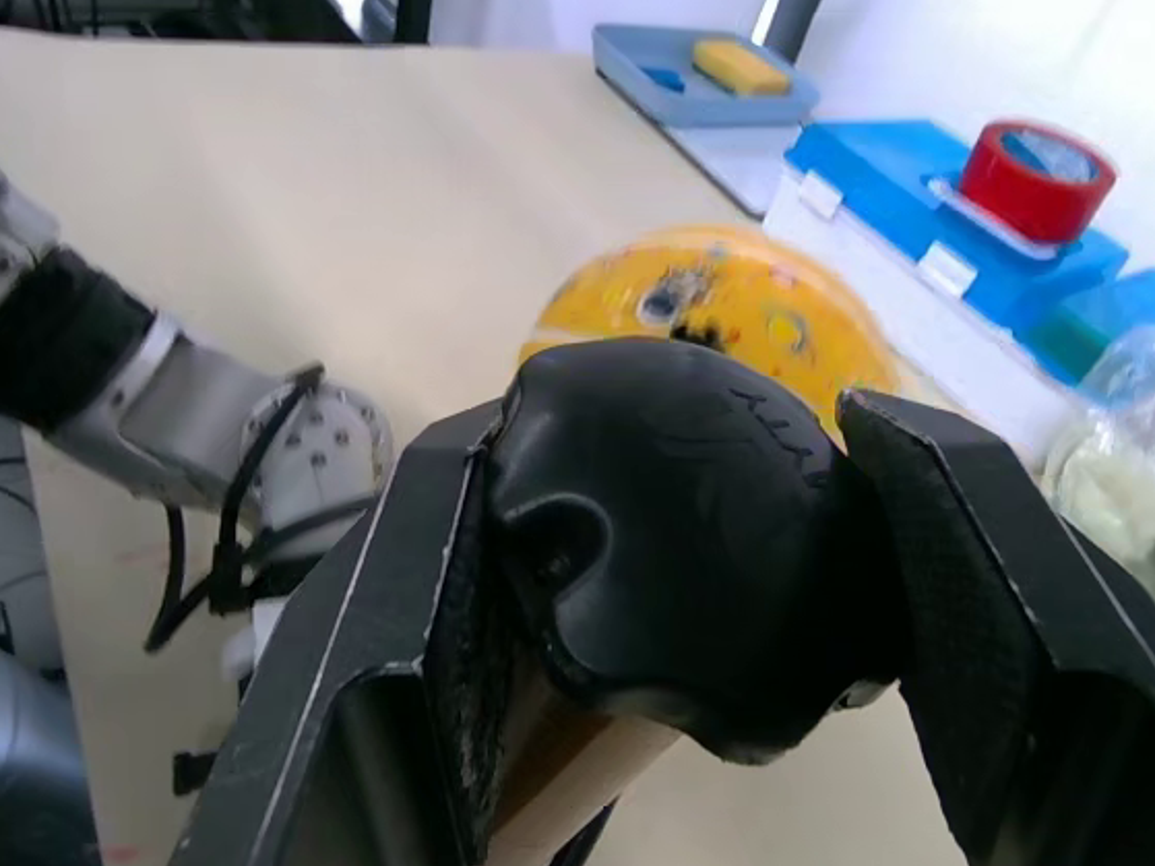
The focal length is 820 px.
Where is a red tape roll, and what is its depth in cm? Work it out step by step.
Pixel: (1038, 178)
Edge pixels: (978, 140), (1093, 214)
Span in the image = √((1093 − 978)² + (214 − 140)²) = 137 px
Actual span ≈ 9.2 cm
Depth = focal length × actual span ÷ span in the image = 820 × 9.2 ÷ 137 = 55.1 cm
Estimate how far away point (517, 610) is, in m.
0.07
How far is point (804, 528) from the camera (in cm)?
7.3
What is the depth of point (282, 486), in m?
0.28
